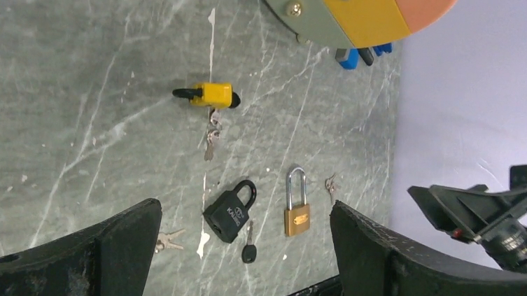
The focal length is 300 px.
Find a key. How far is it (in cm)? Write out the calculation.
Location: (213, 136)
Edge pixels: (210, 159), (213, 129)
Span in the image = √((213 − 210)² + (159 − 129)²) = 30 px
Physical span ≈ 4.0 cm
Distance from the camera = focal length × physical span ÷ span in the image = 300 × 4.0 ÷ 30 = 40.0 cm
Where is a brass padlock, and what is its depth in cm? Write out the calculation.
Location: (297, 216)
Edge pixels: (297, 165), (297, 234)
Span in the image = 234 − 165 = 69 px
Physical span ≈ 11.8 cm
Distance from the camera = focal length × physical span ÷ span in the image = 300 × 11.8 ÷ 69 = 51.3 cm
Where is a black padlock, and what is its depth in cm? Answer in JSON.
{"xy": [225, 213], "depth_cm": 39.4}
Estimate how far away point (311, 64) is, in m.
0.535
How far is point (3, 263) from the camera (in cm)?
7.3
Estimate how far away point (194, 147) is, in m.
0.384
